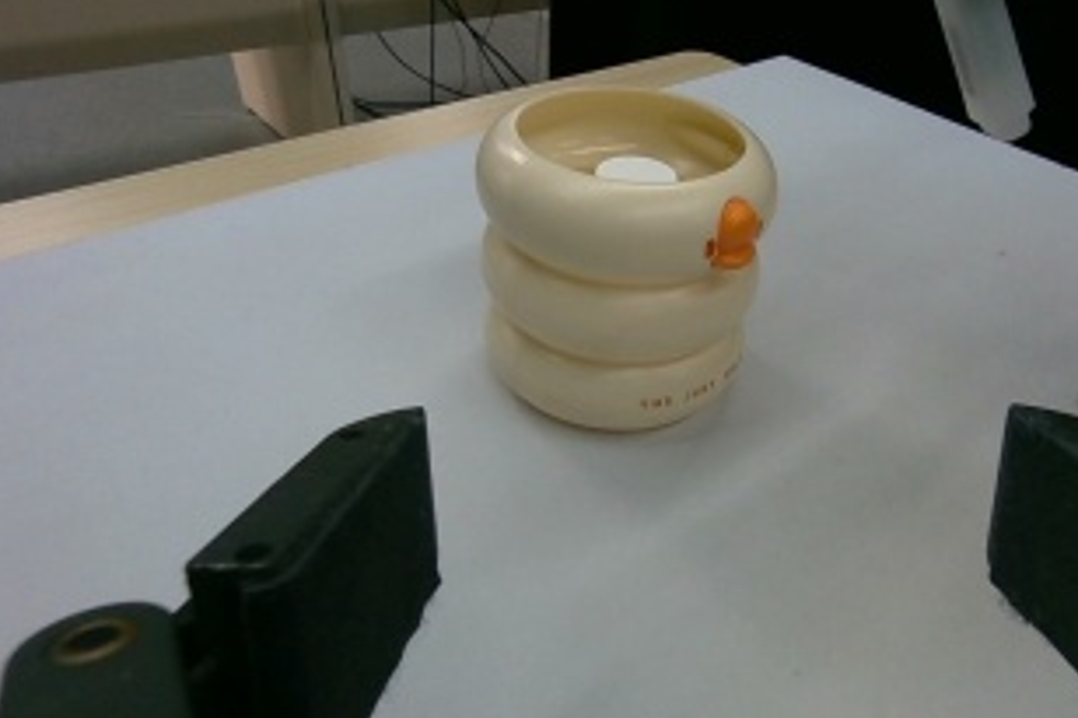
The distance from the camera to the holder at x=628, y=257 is 229 mm.
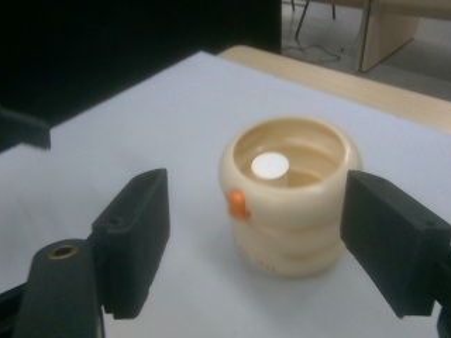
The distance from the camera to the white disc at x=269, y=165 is 218 mm.
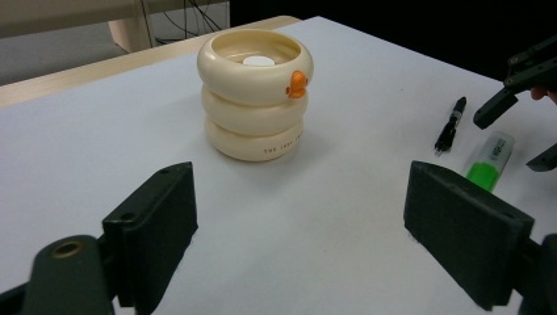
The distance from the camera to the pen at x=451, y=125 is 337 mm.
